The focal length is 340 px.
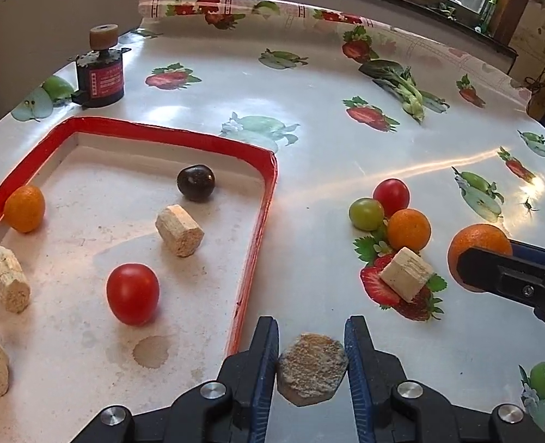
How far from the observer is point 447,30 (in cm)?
109.4

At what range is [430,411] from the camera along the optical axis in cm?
6.4

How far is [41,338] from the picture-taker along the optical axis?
0.158 meters

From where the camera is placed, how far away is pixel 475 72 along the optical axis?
1.944 ft

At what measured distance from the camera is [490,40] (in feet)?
3.428

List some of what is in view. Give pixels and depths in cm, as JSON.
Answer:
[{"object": "hexagonal cork chunk", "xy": [312, 369], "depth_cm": 10.7}]

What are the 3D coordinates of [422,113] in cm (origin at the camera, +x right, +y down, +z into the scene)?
(21.3, -16.0, 43.6)

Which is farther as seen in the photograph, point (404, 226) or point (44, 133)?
point (44, 133)

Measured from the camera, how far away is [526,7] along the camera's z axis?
2.970 ft

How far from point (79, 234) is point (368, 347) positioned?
210 millimetres

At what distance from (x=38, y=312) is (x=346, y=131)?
35.0cm

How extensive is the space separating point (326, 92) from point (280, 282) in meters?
0.324

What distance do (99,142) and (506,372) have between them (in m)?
0.396

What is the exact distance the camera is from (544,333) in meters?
0.215

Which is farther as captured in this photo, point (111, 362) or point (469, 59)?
point (469, 59)

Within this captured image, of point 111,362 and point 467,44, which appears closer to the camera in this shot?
point 111,362

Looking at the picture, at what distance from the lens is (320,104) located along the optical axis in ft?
1.348

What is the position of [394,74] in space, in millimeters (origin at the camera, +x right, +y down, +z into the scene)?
(198, -250, 499)
